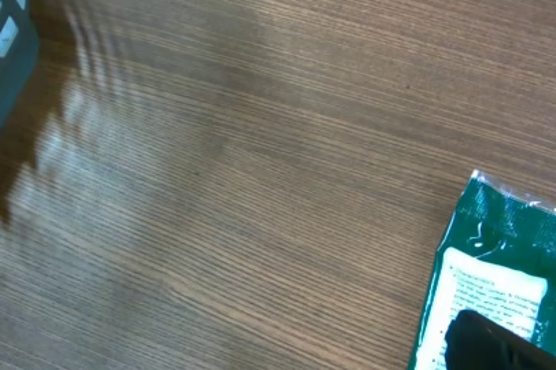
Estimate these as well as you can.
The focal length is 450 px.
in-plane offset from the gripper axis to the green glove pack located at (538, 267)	6.8 in to the right, 2.8 in down
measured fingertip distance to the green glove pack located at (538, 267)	8.8 in
